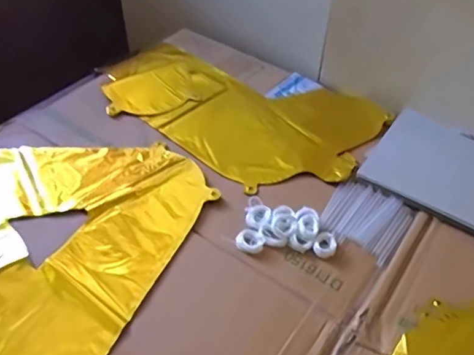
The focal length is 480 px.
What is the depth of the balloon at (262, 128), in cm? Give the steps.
Opposite edges: (101, 89), (355, 160)
Physical size ~ 35.5 cm
Size in pixels = sqrt((355 - 101)**2 + (160 - 89)**2) = 264 px
Depth = focal length * physical size / size in pixels = 480 * 35.5 / 264 = 64.5 cm
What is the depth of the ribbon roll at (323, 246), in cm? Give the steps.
Opposite edges: (324, 231), (324, 259)
Physical size ~ 2.9 cm
Size in pixels = 259 - 231 = 28 px
Depth = focal length * physical size / size in pixels = 480 * 2.9 / 28 = 49.7 cm
